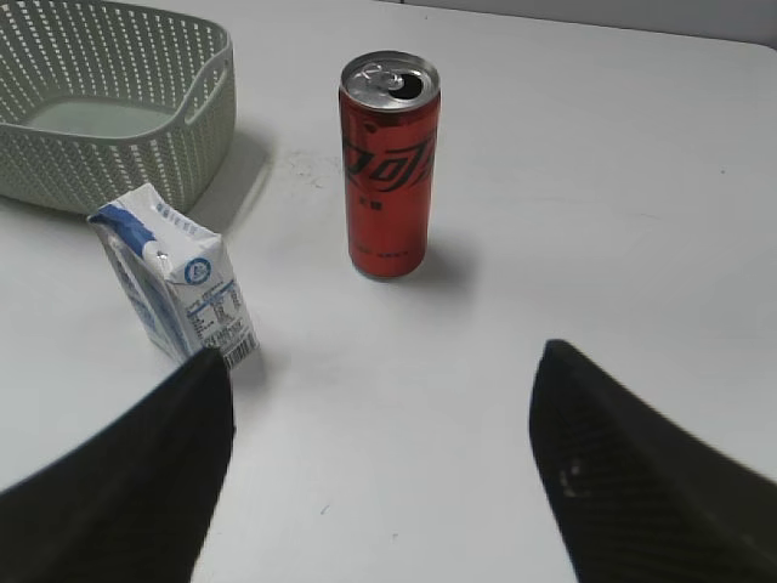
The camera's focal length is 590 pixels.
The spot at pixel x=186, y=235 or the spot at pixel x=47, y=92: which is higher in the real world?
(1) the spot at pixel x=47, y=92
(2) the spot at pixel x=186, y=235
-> 2
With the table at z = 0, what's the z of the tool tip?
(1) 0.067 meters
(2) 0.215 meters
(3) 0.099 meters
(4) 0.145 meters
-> 2
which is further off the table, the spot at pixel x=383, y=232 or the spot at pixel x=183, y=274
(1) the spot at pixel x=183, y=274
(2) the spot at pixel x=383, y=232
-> 1
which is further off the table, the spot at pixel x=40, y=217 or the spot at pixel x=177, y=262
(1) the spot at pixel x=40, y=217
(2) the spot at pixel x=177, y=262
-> 2
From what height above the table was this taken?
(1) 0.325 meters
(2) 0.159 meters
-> 1
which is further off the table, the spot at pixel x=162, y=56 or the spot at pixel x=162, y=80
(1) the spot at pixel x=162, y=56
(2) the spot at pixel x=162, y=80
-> 1
